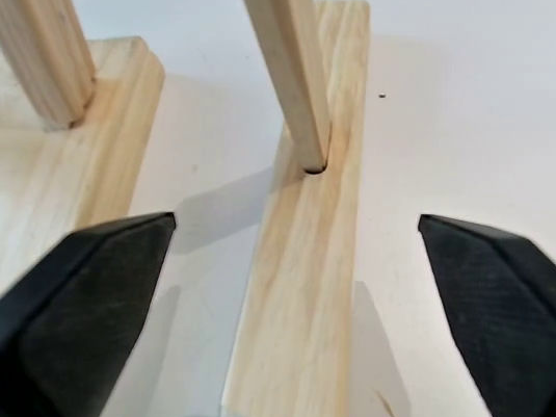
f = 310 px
<question>Which of pixel (192, 321) or pixel (452, 292) is the shorter distance from the camera?</question>
<answer>pixel (452, 292)</answer>
<question>I want to know how far pixel (376, 410) is from the camera.</question>
<answer>0.106 m</answer>
<question>How far is pixel (239, 347) from me, looking through this camera?</question>
<answer>0.095 m</answer>
<question>Determine whether pixel (388, 393) is positioned at a distance of less than 0.06 m from the camera.</question>
<answer>nope</answer>
<question>What's the camera's distance to pixel (397, 359)?</question>
<answer>0.113 m</answer>
